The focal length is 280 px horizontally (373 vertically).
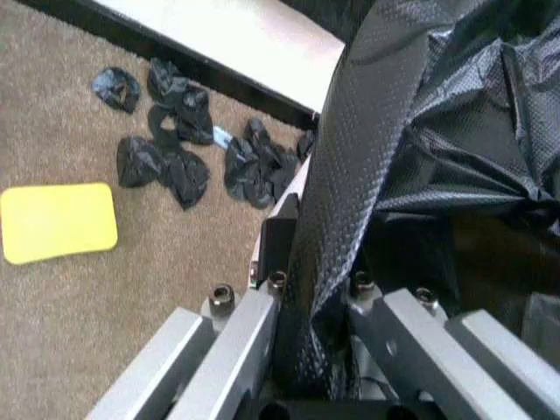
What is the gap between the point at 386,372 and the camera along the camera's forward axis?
82mm

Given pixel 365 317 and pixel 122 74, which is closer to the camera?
pixel 365 317

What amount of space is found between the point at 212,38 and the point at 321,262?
42.8 centimetres

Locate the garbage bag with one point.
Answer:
(350,158)

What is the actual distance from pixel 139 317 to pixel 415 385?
0.396 meters

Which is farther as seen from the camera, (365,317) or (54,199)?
(54,199)

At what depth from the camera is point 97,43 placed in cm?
43.5

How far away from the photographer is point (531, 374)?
62 millimetres

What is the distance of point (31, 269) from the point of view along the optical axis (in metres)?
0.335

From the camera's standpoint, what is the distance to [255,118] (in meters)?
0.559

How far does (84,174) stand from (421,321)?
17.69 inches

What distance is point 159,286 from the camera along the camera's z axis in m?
0.414

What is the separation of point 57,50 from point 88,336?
30.9cm

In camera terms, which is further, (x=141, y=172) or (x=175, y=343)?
(x=141, y=172)

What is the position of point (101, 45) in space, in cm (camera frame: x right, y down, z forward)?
(-27.8, -19.4, 43.6)

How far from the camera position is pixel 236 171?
52.4cm

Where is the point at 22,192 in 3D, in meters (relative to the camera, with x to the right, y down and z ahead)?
(-0.306, -0.016, 0.332)

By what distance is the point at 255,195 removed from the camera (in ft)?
1.756
